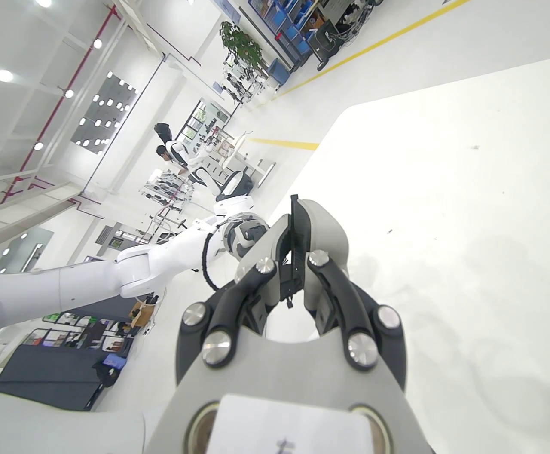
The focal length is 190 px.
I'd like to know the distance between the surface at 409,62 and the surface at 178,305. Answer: Approx. 4.24 meters.
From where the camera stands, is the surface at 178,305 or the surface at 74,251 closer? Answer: The surface at 178,305.
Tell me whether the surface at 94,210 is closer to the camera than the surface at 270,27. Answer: No.
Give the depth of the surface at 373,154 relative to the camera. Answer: Approx. 0.53 meters.
